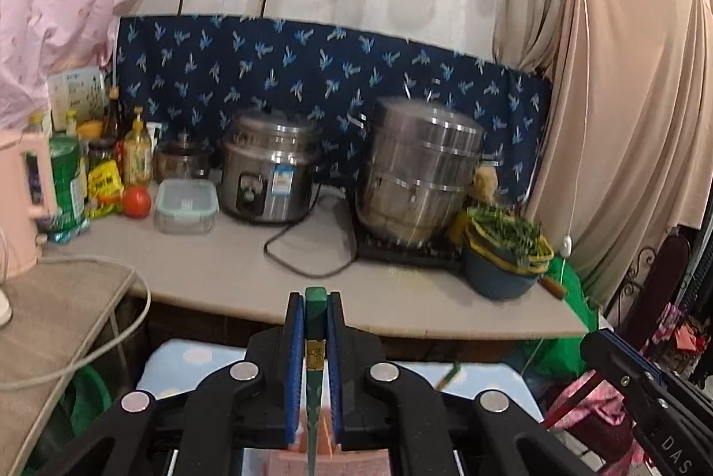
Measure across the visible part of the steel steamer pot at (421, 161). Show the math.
True size ≈ 32.8 cm
Edges: (379, 236), (427, 102)
Apparent size = sqrt((427 - 379)^2 + (236 - 102)^2) = 142 px
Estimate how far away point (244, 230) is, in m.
0.86
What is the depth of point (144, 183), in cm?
93.2
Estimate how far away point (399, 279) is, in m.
0.79
